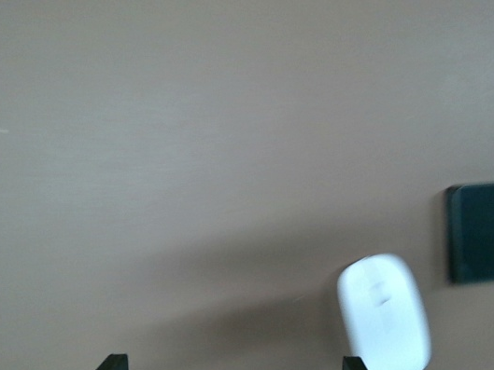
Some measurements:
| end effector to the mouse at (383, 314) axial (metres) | 0.083 |
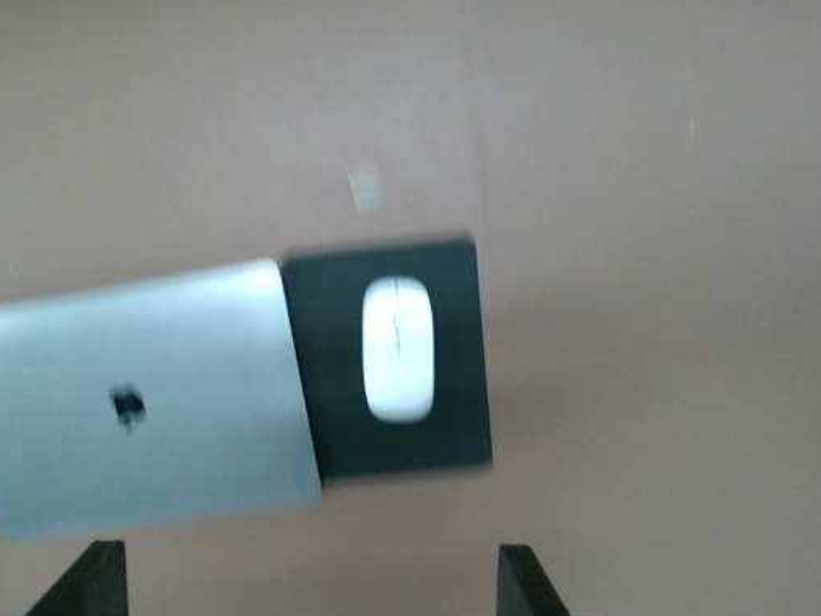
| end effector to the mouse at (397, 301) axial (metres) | 0.370 |
